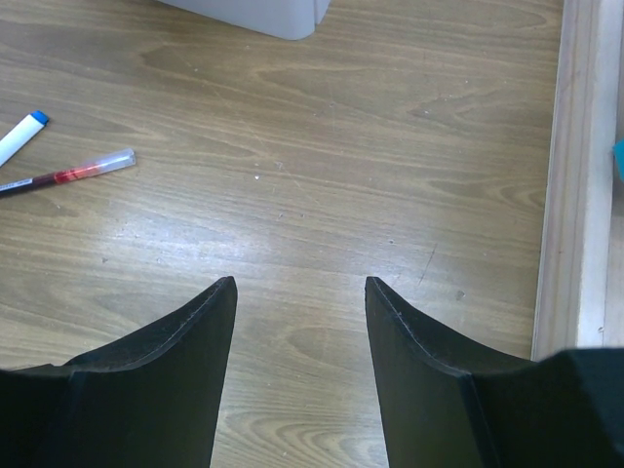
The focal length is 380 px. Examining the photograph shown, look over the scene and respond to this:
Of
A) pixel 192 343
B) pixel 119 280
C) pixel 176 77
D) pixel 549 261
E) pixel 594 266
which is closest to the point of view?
pixel 192 343

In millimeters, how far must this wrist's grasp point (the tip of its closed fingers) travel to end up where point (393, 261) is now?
167

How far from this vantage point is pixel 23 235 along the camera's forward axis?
314 millimetres

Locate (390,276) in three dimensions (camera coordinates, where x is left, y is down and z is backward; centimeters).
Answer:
(-5.9, 3.2, -30.0)

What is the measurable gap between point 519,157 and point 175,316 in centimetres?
30.5

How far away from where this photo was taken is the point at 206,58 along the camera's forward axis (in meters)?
0.335

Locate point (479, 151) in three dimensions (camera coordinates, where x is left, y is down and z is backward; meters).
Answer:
(-0.136, -0.070, -0.314)

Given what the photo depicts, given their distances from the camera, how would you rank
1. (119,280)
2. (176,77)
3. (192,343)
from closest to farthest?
(192,343) < (119,280) < (176,77)

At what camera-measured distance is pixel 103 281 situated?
306 millimetres

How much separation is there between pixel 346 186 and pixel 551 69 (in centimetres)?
20.4

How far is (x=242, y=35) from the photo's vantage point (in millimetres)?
338

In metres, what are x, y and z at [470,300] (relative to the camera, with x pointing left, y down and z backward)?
(-0.120, 0.050, -0.295)

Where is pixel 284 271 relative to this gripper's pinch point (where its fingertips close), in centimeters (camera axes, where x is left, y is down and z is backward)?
(1.8, 0.8, -15.4)

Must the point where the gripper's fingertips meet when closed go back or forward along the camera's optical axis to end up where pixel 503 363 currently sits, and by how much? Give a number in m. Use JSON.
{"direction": "back", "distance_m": 0.081}

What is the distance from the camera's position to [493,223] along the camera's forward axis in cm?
30.4

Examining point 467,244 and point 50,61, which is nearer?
point 467,244

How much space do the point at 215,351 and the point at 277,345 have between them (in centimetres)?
18.2

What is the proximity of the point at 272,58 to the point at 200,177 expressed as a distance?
123 millimetres

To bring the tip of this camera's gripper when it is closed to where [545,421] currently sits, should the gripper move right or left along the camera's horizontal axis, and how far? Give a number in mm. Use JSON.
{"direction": "right", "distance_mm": 30}

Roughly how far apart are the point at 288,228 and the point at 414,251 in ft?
0.335

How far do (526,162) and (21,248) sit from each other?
16.62 inches

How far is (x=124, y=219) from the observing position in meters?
0.314

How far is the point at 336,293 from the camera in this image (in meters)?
0.299

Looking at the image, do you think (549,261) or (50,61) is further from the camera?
(50,61)

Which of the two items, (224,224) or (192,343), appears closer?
(192,343)

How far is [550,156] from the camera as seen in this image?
1.019 feet

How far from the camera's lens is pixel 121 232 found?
0.312 meters
